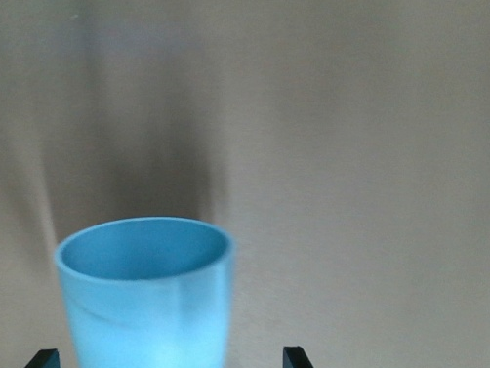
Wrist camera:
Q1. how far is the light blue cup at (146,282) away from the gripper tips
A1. My estimate: 1.9 in.

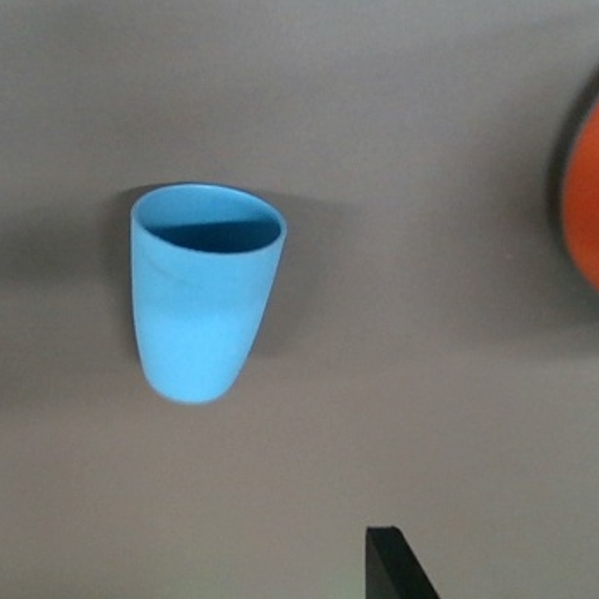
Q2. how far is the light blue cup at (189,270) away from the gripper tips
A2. My estimate: 6.6 in.

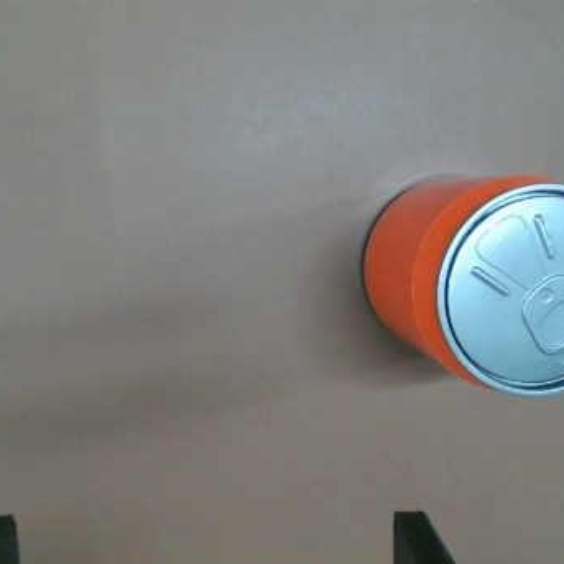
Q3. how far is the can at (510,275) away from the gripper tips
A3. My estimate: 15.3 in.

